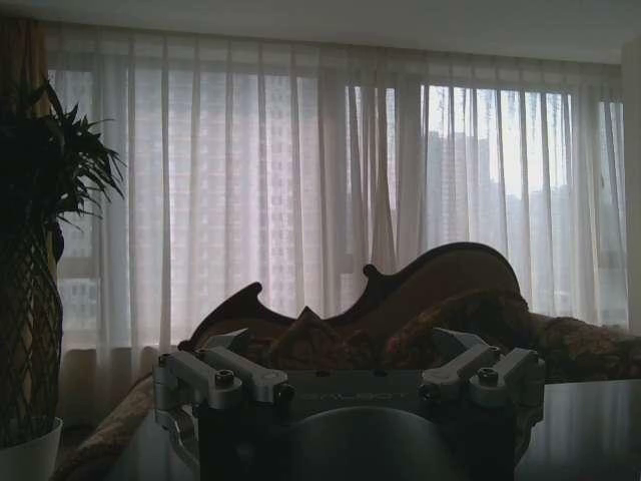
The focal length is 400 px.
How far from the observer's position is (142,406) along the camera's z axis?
1153mm

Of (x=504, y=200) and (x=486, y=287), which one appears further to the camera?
(x=504, y=200)

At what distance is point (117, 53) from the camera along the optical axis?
91.60 inches

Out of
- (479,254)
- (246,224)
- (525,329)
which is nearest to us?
(525,329)

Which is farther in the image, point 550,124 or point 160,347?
point 550,124

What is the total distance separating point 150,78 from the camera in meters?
2.35

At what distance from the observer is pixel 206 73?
2398mm

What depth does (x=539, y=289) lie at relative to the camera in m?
2.71

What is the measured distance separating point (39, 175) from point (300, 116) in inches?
57.80

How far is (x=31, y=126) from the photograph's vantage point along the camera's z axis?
56.53 inches

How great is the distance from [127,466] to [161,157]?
2192mm

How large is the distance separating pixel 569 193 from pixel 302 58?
2.08 m

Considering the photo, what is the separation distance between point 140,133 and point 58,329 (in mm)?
1223

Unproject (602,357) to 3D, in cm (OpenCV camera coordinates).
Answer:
(97.8, 39.8, 135.8)

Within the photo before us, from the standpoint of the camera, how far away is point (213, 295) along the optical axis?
94.01 inches

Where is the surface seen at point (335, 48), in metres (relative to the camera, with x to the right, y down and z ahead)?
(0.085, -1.254, 2.530)

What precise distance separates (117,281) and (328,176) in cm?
141.6

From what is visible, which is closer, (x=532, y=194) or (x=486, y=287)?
(x=486, y=287)

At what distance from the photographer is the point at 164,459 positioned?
1.472ft

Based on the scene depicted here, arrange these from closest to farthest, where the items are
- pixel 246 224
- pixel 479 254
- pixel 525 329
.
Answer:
pixel 525 329 → pixel 479 254 → pixel 246 224

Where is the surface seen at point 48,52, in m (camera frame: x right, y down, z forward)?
(-1.572, -1.096, 2.250)

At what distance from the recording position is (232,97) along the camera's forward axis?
2.42 meters

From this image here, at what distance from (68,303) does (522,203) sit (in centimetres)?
298.4
